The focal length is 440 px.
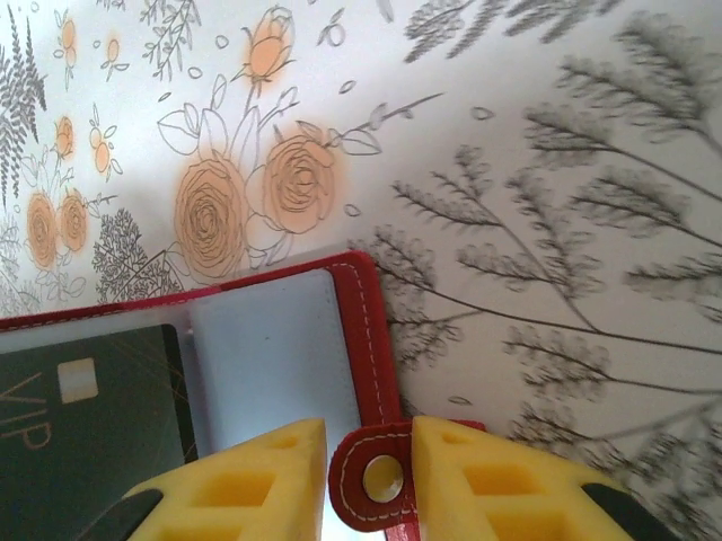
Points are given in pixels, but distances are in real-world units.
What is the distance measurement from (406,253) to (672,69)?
58 mm

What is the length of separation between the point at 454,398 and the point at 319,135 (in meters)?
0.07

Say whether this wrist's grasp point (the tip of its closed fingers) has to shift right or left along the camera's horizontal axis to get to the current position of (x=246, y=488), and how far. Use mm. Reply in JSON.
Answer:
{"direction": "left", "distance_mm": 20}

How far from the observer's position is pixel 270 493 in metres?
0.06

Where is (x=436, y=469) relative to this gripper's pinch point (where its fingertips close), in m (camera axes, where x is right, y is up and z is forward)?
(0.010, 0.004, -0.024)

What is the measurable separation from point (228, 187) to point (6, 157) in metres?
0.21

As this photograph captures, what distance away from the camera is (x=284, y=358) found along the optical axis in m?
0.12

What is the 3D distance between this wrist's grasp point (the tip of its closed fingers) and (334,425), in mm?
18

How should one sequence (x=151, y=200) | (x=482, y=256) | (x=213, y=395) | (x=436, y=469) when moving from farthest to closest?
(x=151, y=200), (x=213, y=395), (x=482, y=256), (x=436, y=469)

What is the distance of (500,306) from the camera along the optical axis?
0.292 feet

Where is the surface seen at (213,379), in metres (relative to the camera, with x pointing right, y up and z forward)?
(-0.046, -0.033, 0.135)

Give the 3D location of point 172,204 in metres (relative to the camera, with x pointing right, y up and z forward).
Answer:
(-0.068, 0.023, 0.155)

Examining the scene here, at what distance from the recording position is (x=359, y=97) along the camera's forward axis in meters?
0.10

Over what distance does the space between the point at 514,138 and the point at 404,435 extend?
6.6 cm

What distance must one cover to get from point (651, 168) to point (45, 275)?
269mm

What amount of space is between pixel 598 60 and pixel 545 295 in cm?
4.2

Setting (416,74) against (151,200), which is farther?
(151,200)

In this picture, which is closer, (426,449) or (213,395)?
(426,449)

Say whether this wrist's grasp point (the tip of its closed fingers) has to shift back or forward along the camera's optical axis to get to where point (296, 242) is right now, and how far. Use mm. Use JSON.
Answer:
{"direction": "forward", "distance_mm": 28}

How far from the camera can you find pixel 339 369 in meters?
0.11

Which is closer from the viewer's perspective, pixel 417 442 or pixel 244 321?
pixel 417 442

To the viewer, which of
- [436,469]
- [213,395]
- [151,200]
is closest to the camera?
[436,469]

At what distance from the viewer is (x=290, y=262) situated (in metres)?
0.12

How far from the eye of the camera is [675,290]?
7.1 centimetres

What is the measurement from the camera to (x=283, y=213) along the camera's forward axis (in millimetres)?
123

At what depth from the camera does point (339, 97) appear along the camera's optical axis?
0.11 metres

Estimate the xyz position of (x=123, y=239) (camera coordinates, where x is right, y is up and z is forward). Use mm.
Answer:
(-98, 13, 179)
